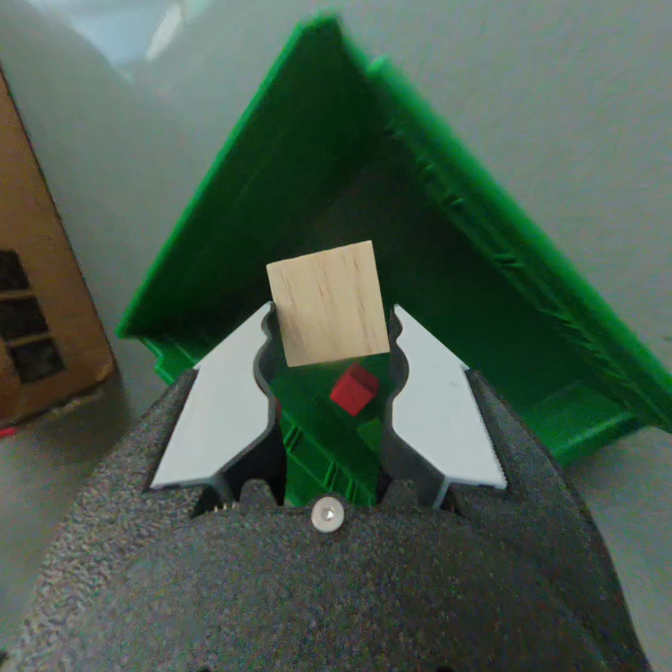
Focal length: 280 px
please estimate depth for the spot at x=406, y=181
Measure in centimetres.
21.6

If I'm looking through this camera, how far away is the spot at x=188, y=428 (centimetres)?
7.3

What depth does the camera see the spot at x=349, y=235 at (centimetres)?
23.8

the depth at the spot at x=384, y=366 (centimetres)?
26.2

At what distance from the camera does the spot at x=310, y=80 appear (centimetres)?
13.9

